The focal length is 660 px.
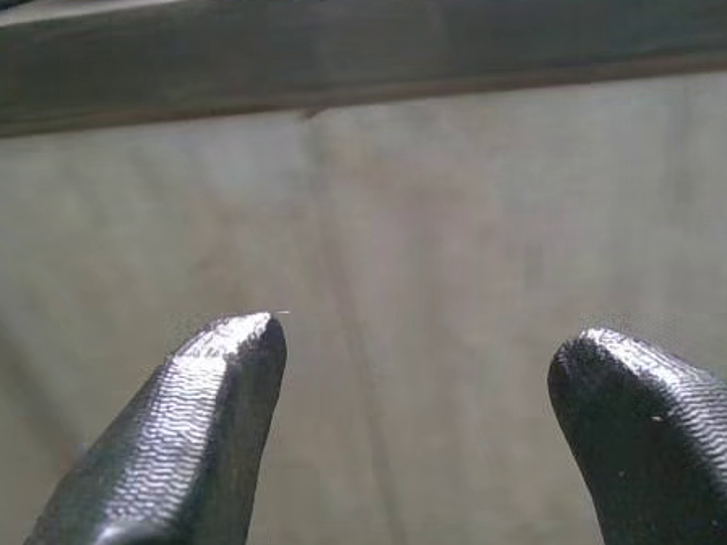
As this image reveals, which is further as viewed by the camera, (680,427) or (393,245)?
(393,245)

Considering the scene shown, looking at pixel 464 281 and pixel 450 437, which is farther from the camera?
pixel 450 437

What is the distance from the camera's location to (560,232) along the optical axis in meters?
0.54

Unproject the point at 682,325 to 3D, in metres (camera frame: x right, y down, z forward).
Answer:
(0.282, 0.047, 0.577)

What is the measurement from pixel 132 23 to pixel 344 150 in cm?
18.0

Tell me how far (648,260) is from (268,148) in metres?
0.33

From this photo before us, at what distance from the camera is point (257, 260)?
612 mm

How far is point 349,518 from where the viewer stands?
846 millimetres

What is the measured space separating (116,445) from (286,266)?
54.9 centimetres

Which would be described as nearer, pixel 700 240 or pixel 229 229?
pixel 700 240

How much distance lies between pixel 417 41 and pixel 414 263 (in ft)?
0.65

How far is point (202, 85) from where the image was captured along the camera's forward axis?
1.661 feet

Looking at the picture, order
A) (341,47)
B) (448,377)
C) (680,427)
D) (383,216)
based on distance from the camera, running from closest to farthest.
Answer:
(680,427) < (341,47) < (383,216) < (448,377)

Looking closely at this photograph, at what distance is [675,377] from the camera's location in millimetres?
77

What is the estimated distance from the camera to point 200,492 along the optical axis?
0.202ft

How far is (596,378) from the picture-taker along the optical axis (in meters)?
0.09

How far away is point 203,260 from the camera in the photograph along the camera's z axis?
24.53 inches

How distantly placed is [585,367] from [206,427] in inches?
2.15

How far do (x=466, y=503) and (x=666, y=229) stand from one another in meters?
0.43

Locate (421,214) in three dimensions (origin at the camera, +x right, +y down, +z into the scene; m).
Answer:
(0.049, -0.047, 0.554)

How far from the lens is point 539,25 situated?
1.445 feet

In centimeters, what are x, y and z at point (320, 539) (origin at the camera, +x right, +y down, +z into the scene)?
(-5.7, 36.0, 88.3)

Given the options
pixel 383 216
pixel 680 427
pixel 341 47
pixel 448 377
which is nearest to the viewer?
pixel 680 427
